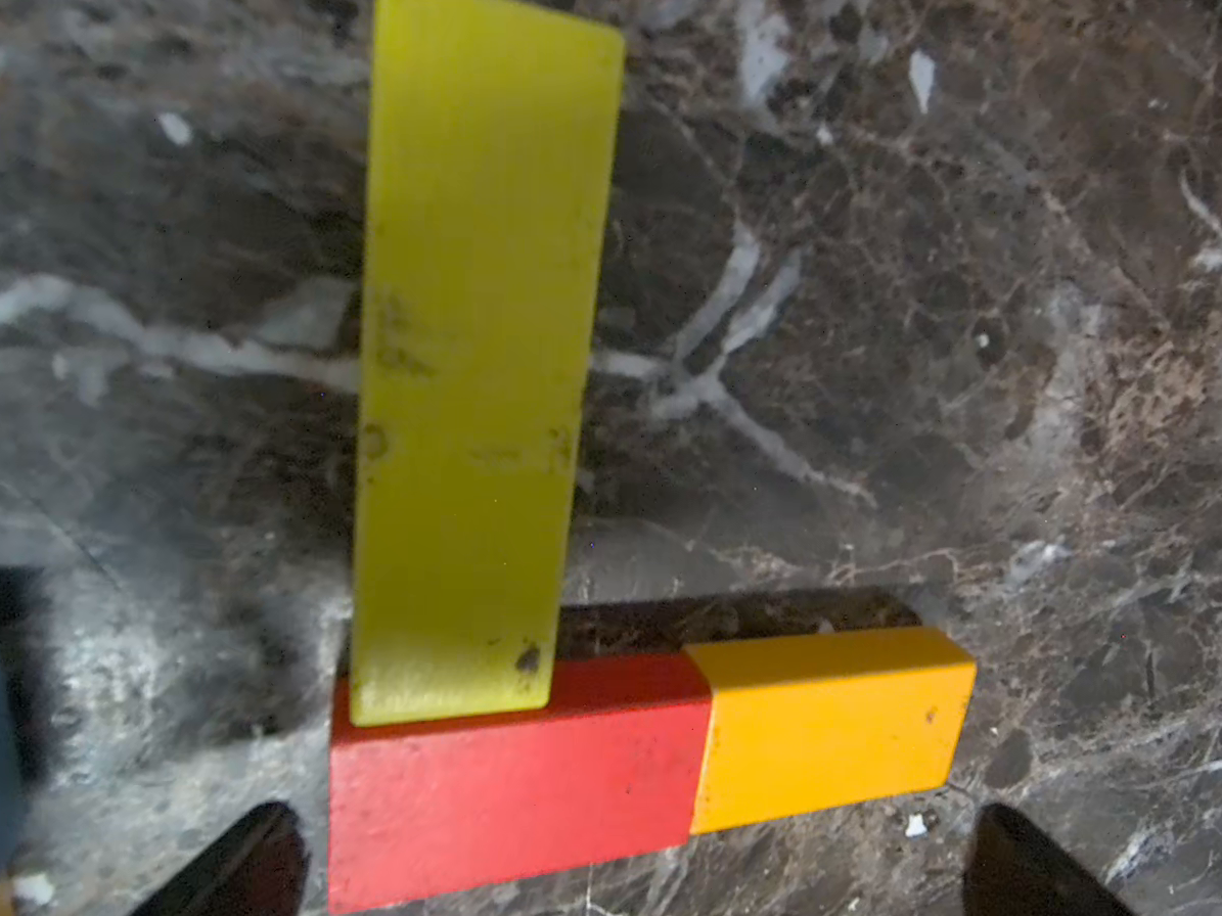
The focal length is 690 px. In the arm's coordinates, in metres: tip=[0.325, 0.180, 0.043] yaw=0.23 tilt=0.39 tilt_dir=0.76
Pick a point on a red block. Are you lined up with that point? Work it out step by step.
Red block: pixel (505, 788)
Spot straight below the gripper: (591, 734)
Gap right in the image ~ -0.015 m
Gap up in the image ~ -0.006 m
Image right, in the arm's axes = (cos(yaw), sin(yaw)) = (cos(0.23), sin(0.23)) = (0.974, 0.228)
Image up, in the arm's axes = (-sin(yaw), cos(yaw)) = (-0.228, 0.974)
Move = gap right * image right + gap up * image up = -0.015 * (0.974, 0.228) + (-0.006) * (-0.228, 0.974) = (-0.013, -0.009) m
New position = tip + move = (0.325, 0.180) + (-0.013, -0.009) = (0.312, 0.171) m
Length of the move = sqrt((-0.013)**2 + (-0.009)**2) = 0.016 m
Lined up (within 0.02 m)? 0.016 < 0.02, so yes
